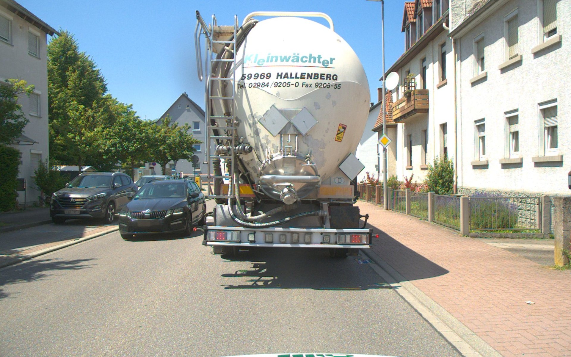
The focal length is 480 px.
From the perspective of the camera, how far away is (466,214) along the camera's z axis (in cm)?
1156

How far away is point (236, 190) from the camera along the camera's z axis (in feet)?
22.6

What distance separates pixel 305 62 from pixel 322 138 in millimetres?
1022

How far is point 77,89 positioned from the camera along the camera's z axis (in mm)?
41400

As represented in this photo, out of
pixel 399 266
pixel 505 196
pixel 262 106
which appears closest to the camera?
pixel 262 106

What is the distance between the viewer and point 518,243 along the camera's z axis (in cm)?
1032

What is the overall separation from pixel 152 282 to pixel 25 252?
490 centimetres

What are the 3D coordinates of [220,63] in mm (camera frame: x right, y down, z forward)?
(-994, -1518, 6829)

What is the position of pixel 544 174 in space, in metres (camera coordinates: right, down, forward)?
(7.09, -0.04, 13.36)

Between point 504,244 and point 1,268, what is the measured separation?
981 cm

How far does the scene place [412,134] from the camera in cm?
2643

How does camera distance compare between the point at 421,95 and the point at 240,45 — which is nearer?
the point at 240,45

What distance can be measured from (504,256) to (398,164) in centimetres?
2124

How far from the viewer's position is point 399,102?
26.2 metres

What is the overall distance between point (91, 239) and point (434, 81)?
16533mm

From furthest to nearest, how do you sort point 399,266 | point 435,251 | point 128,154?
point 128,154
point 435,251
point 399,266

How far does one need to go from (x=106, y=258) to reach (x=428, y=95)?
18063mm

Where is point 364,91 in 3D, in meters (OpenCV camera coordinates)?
(1.06, -1.14, 6.85)

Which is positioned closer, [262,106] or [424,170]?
[262,106]

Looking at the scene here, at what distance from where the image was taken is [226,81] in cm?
673

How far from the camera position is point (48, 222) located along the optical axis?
617 inches

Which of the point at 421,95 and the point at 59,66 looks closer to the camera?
the point at 421,95

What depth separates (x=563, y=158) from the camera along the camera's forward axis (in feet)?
40.7
